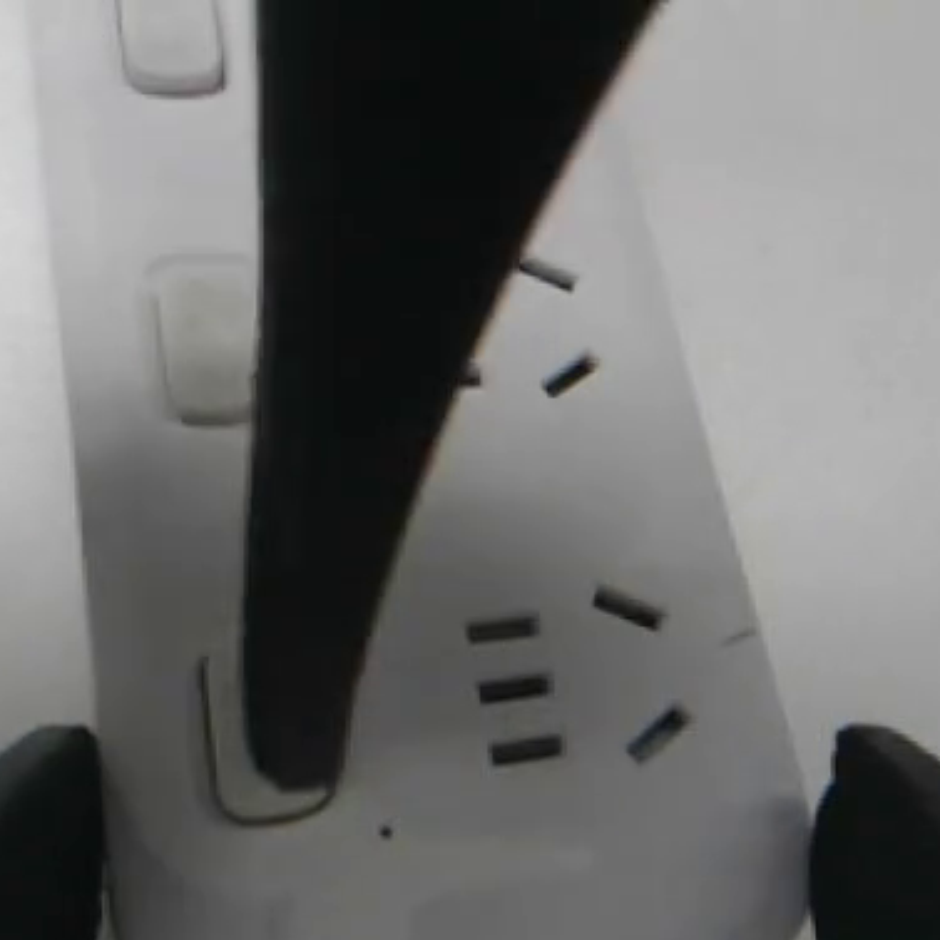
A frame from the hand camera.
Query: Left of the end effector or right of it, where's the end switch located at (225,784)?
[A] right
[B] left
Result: B
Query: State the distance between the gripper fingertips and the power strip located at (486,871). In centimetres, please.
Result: 0.7 centimetres
